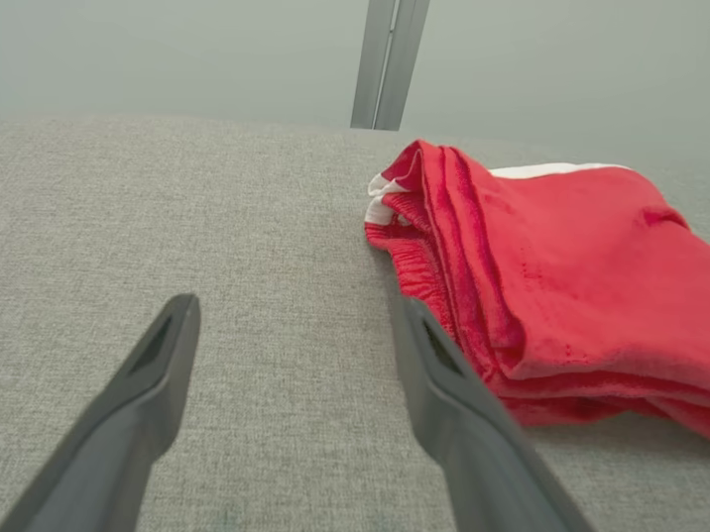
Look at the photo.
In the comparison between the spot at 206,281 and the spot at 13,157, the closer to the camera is the spot at 206,281.
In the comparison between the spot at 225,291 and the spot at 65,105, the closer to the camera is the spot at 225,291.
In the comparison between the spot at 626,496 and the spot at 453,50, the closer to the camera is the spot at 626,496.
